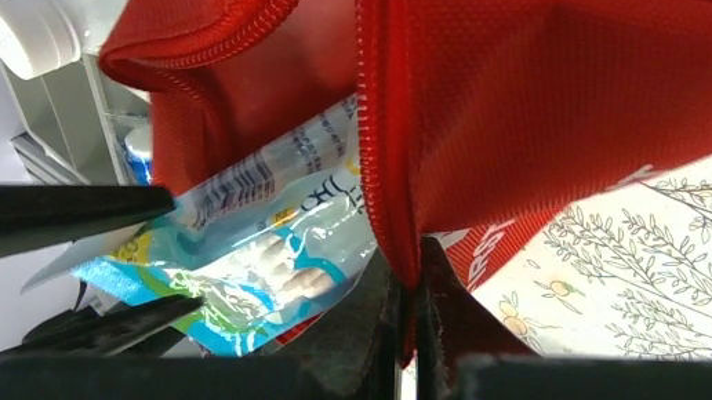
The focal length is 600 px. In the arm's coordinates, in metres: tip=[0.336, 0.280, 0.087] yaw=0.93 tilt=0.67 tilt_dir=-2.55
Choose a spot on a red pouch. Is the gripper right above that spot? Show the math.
Red pouch: at (560, 64)
Going straight down, the gripper lands at: (559, 107)
Error right in the picture: about 0.031 m
Error up in the picture: about 0.061 m
Picture right, in the arm's axes = (cos(yaw), sin(yaw)) = (cos(0.93), sin(0.93)) = (0.598, 0.802)
Picture up, in the arm's axes = (-sin(yaw), cos(yaw)) = (-0.802, 0.598)
Move = error right * picture right + error up * picture up = 0.031 * (0.598, 0.802) + 0.061 * (-0.802, 0.598) = (-0.030, 0.061) m
Goal = tip + move = (0.336, 0.280) + (-0.030, 0.061) = (0.306, 0.341) m
Distance to move = sqrt((-0.030)^2 + 0.061^2) = 0.068 m
Lined up (within 0.02 m)? 0.068 >= 0.02, so no
